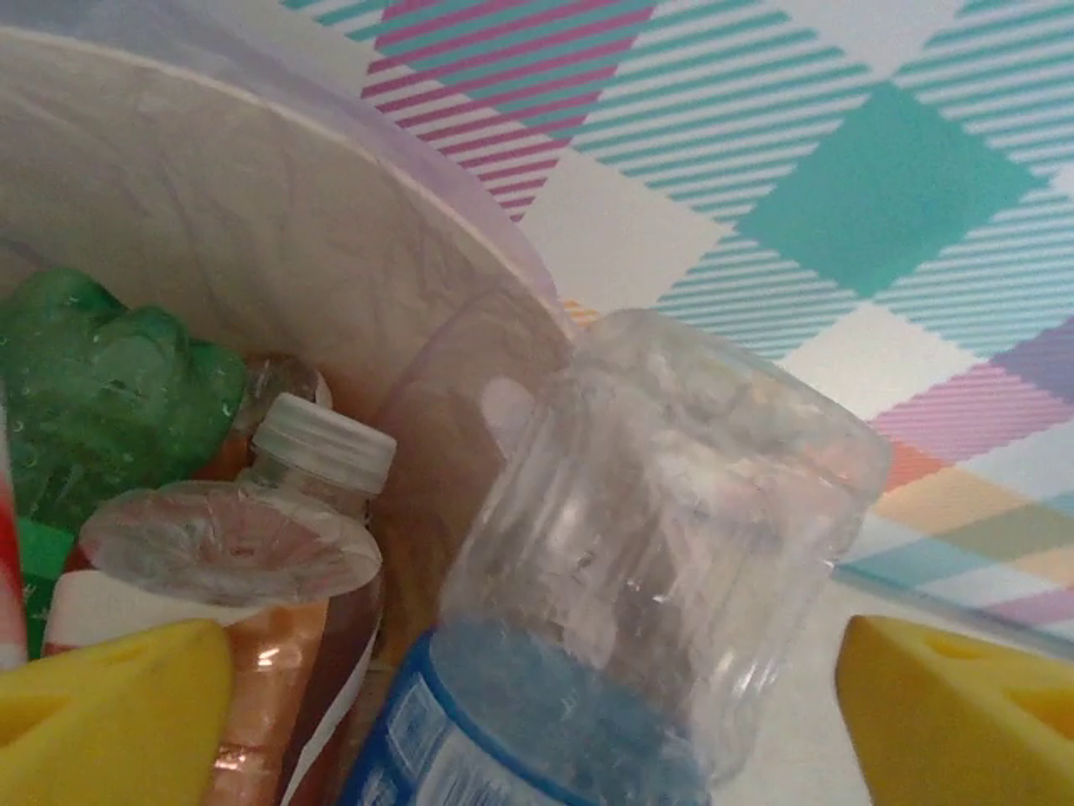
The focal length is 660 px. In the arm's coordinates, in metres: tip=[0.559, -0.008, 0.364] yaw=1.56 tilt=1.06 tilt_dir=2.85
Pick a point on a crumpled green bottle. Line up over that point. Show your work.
Crumpled green bottle: at (101, 387)
Spot straight below the gripper: (457, 683)
Offset right in the picture ≈ -0.077 m
Offset up in the picture ≈ 0.068 m
Picture right, in the arm's axes = (cos(yaw), sin(yaw)) = (cos(1.56), sin(1.56)) = (0.011, 1.000)
Picture up, in the arm's axes = (-sin(yaw), cos(yaw)) = (-1.000, 0.011)
Move = offset right × picture right + offset up × picture up = -0.077 × (0.011, 1.000) + 0.068 × (-1.000, 0.011) = (-0.069, -0.076) m
Goal = tip + move = (0.559, -0.008) + (-0.069, -0.076) = (0.490, -0.084) m
Length of the move = √((-0.069)² + (-0.076)²) = 0.103 m
Lined up before moving (within 0.02 m)? 0.103 ≥ 0.02, so no
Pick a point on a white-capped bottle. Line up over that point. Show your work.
White-capped bottle: at (319, 445)
Spot straight below the gripper: (457, 683)
Offset right in the picture ≈ -0.025 m
Offset up in the picture ≈ 0.065 m
Picture right, in the arm's axes = (cos(yaw), sin(yaw)) = (cos(1.56), sin(1.56)) = (0.011, 1.000)
Picture up, in the arm's axes = (-sin(yaw), cos(yaw)) = (-1.000, 0.011)
Move = offset right × picture right + offset up × picture up = -0.025 × (0.011, 1.000) + 0.065 × (-1.000, 0.011) = (-0.065, -0.024) m
Goal = tip + move = (0.559, -0.008) + (-0.065, -0.024) = (0.494, -0.032) m
Length of the move = √((-0.065)² + (-0.024)²) = 0.069 m
Lined up before moving (within 0.02 m)? 0.069 ≥ 0.02, so no
